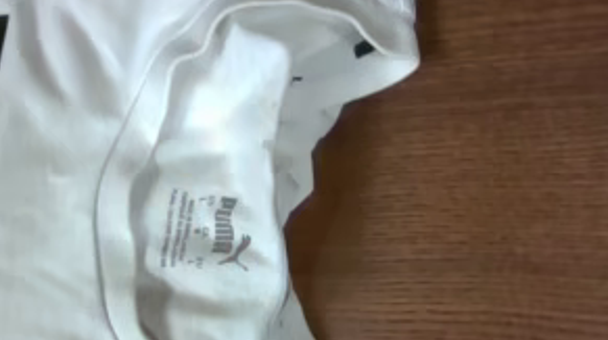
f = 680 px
Prompt: From the camera, how far is the surface at (320, 76) (cm)?
Response: 22.9 centimeters

Prompt: Please report the distance between the lens and the surface at (111, 23). (Unit: cm)
Response: 23.4 centimeters

Prompt: Checking: how far is the surface at (21, 113) from my camera right now (cm)?
Response: 23.7 centimeters

Prompt: From the camera, how far is the surface at (130, 199) (cm)?
Response: 23.2 centimeters

